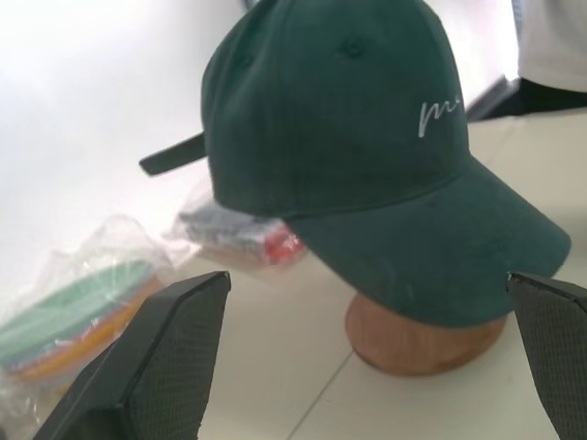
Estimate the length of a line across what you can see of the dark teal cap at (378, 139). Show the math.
Actual span ~ 22.8 cm
Endpoints: (219, 47), (569, 249)
Span in the image = sqrt((569 - 219)**2 + (249 - 47)**2) = 404 px
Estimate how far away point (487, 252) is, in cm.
21.8
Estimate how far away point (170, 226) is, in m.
0.626
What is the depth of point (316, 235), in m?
0.225
